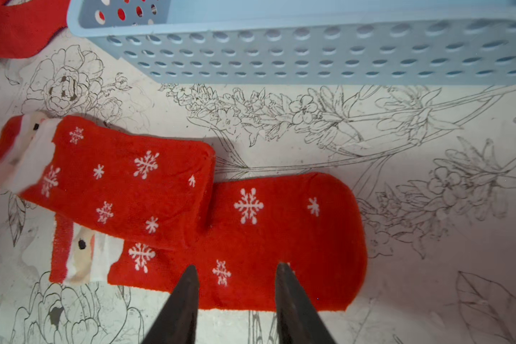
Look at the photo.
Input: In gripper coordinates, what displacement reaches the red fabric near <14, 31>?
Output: 268mm left; 69mm up; 247mm forward
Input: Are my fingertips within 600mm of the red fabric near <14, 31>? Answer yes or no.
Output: yes
